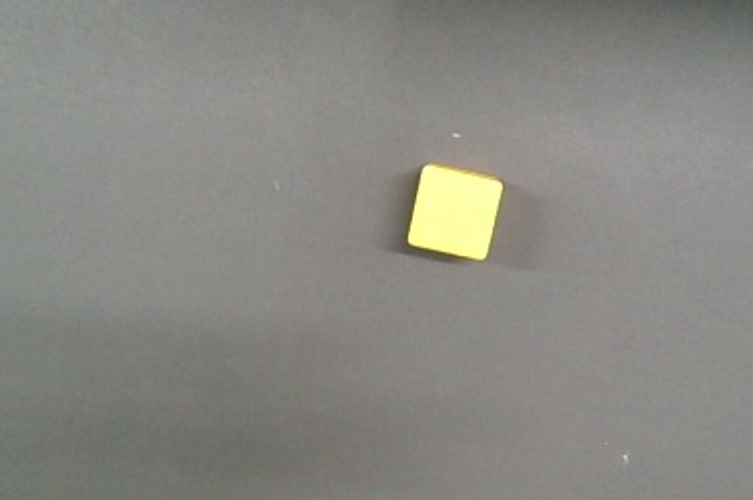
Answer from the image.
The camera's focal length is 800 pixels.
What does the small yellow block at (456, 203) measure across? 0.050 m or so.
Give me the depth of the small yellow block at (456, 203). It's roughly 0.485 m from the lens.
